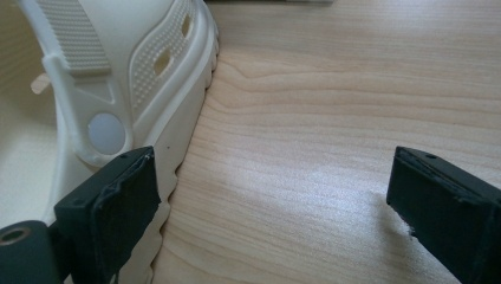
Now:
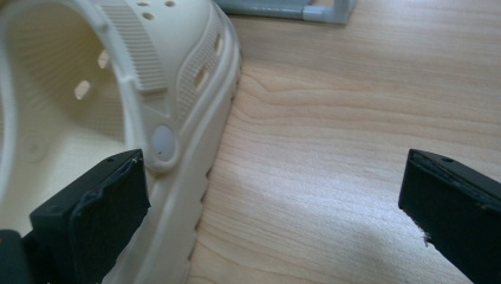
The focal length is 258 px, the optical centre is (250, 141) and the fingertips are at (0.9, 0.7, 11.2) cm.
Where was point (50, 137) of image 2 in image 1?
out of view
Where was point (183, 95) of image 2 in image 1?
[139, 80]
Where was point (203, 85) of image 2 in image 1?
[168, 71]
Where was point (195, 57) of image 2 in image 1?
[155, 39]
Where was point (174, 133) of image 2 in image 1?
[123, 122]
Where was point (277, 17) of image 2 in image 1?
out of view
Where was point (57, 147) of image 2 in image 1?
[7, 145]
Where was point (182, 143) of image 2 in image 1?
[134, 134]
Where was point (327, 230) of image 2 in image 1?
[308, 230]
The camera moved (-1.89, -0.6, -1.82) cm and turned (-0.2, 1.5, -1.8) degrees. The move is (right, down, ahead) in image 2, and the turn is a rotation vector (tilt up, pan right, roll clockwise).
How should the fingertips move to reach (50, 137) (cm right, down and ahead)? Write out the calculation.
Match in image 1: out of view, so can't triangulate
Depth by eye ≈ 14.5 cm
Right of the camera ≈ -11.4 cm
Down from the camera ≈ -0.2 cm
Offset = (right, down, depth) - fingertips = (-11.4, -0.2, 14.5) - (0.9, 0.7, 11.2) = (-12.3, -0.9, 3.3) cm
Between the fingers? no
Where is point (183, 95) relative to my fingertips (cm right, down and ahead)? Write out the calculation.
Match in image 1: (139, 80)
Lens distortion: small
Without the rotation = (139, 80) rotated by (0.2, -1.5, 1.8) degrees = (133, 75)
Shift in x = 133 - 183 = -50 px
Pixels from centre = 133 - 250 = -117 px
Depth = (focal length · move right - pixels from centre · move ahead) / shift = (258 · (-1.89) - (-117) · (-1.82)) / (-50) = (-487.62 - 212.94) / (-50) = -700.56 / (-50) = 14.0 cm
Right of the camera = (x - centre x) · depth / focal length = (183 - 250) · 14.0 / 258 = -3.6 cm
Down from the camera = (y - centre y) · depth / focal length = (95 - 141) · 14.0 / 258 = -2.5 cm
Offset = (right, down, depth) - fingertips = (-3.6, -2.5, 14.0) - (0.9, 0.7, 11.2) = (-4.5, -3.2, 2.8) cm
Between the fingers? no
